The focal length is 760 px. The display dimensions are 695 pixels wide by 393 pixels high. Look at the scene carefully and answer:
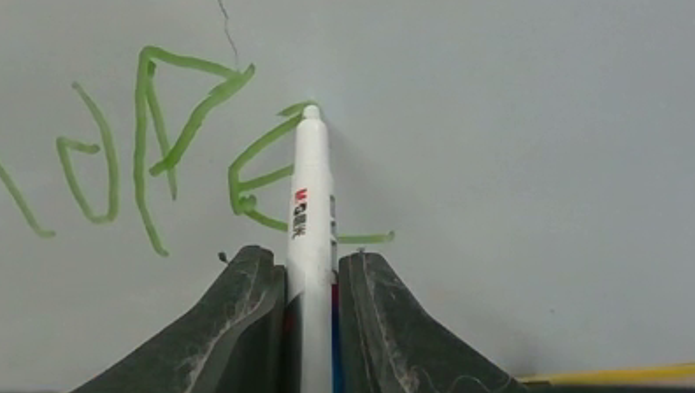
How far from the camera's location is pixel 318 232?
0.154 m

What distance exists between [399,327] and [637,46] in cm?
12.3

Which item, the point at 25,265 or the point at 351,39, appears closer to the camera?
the point at 351,39

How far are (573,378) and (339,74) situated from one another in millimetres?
138

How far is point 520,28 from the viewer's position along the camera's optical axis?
0.184 metres

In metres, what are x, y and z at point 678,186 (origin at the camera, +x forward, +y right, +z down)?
(0.214, 0.092, -0.003)

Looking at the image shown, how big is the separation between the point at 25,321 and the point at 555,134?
6.71 inches

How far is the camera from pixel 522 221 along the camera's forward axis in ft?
0.722

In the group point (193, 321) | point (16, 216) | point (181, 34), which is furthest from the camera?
point (16, 216)

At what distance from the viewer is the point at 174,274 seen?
0.228 meters

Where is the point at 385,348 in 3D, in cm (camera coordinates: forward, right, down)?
(9.2, 0.4, 1.8)

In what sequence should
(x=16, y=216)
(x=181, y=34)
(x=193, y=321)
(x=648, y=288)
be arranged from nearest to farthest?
1. (x=193, y=321)
2. (x=181, y=34)
3. (x=16, y=216)
4. (x=648, y=288)

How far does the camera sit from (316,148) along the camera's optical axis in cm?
17.9

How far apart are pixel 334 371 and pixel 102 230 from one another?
0.121 m

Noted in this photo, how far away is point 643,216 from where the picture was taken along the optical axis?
220 millimetres

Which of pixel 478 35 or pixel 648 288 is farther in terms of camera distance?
pixel 648 288

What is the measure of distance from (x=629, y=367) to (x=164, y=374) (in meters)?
0.212

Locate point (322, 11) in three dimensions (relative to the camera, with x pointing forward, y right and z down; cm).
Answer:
(18.0, -0.6, -4.4)

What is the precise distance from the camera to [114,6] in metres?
0.178

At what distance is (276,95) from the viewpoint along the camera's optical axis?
0.635ft

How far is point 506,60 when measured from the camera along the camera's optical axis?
0.621ft

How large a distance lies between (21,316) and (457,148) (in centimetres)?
14.5

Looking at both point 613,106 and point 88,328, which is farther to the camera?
point 88,328
